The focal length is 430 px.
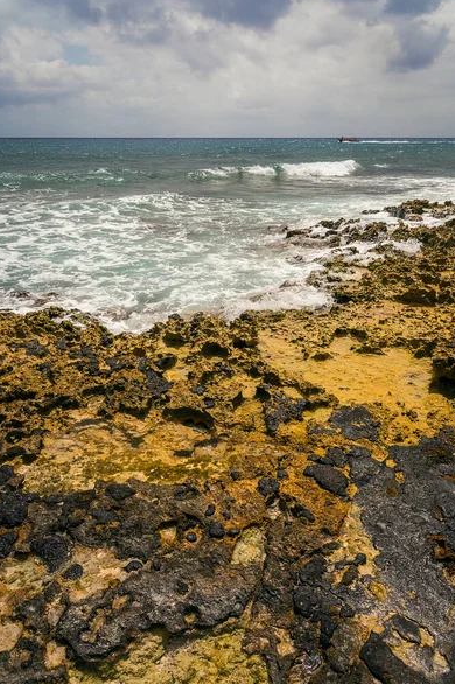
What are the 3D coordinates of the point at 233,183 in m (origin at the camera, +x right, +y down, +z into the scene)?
(0.52, -12.85, 35.22)

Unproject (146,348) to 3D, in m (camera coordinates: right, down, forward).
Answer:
(-1.48, 0.12, 7.91)

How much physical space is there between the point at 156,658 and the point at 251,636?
29.3 inches

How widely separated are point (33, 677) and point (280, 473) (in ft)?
9.56

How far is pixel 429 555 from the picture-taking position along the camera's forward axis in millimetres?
4054

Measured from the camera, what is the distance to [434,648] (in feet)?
10.9

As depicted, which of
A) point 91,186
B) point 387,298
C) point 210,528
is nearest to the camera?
point 210,528

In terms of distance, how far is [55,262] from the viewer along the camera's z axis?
1351 cm

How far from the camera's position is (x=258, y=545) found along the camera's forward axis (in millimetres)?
4214

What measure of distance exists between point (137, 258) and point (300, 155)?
217 feet

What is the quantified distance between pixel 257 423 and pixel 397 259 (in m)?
8.96

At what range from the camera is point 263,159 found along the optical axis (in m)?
61.8

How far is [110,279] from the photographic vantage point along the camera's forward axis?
39.4 feet

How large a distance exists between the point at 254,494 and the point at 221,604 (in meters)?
1.29

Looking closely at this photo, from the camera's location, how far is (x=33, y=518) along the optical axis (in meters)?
4.45

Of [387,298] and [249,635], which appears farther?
[387,298]

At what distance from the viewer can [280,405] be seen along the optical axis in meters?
6.21

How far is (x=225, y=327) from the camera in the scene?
8727 mm

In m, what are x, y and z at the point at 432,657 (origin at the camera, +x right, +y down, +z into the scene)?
(1.54, 2.38, 3.26)

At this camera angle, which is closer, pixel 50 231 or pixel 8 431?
pixel 8 431

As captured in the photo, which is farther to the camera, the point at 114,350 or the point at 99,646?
the point at 114,350

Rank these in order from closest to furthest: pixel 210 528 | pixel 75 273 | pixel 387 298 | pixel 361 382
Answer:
1. pixel 210 528
2. pixel 361 382
3. pixel 387 298
4. pixel 75 273

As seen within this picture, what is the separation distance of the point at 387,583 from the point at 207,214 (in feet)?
64.6
